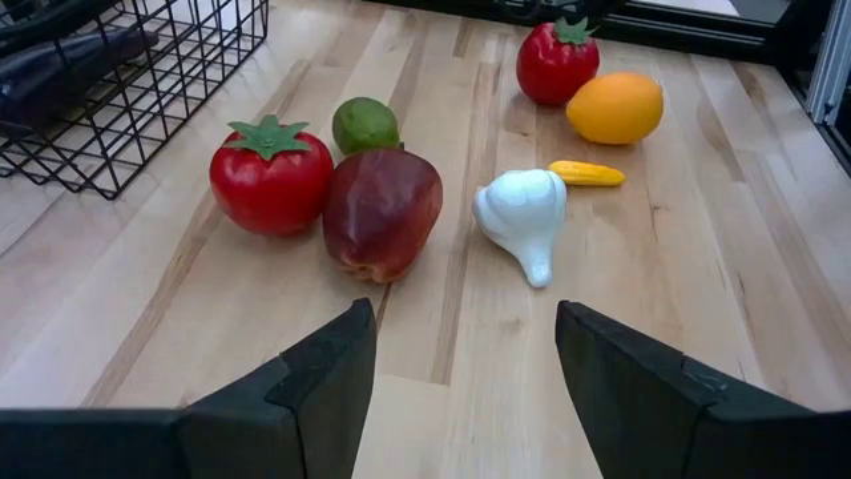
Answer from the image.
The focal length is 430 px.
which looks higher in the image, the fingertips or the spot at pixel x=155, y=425 the fingertips
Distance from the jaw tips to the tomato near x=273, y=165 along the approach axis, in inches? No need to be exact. 5 inches
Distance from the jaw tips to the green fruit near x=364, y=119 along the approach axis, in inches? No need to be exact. 8 inches
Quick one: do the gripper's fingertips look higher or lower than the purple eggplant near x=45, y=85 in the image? lower
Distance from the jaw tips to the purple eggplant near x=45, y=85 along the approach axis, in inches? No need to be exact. 9 inches
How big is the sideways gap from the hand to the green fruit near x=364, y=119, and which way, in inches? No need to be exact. left: 2 inches
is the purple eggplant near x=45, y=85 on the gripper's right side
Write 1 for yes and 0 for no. 0
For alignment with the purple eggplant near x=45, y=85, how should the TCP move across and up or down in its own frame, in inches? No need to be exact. left: 11 inches / up: 2 inches
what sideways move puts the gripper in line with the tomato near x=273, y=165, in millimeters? left: 96 millimeters
